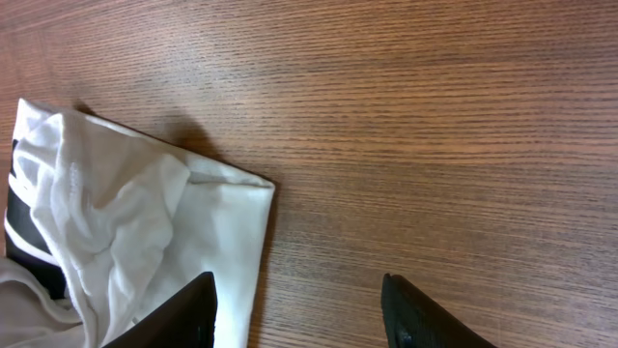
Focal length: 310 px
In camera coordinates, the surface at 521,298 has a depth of 6.8in.
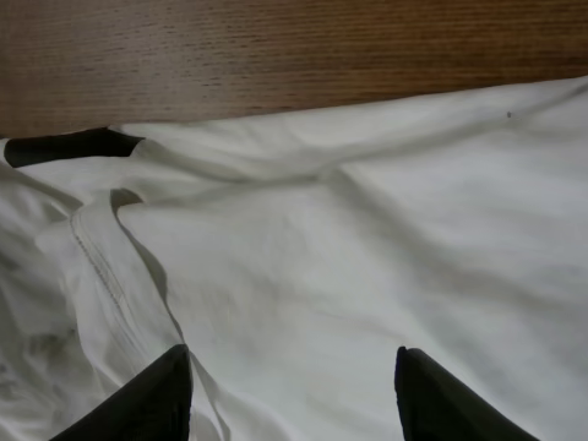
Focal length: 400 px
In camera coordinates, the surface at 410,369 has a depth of 3.3in.
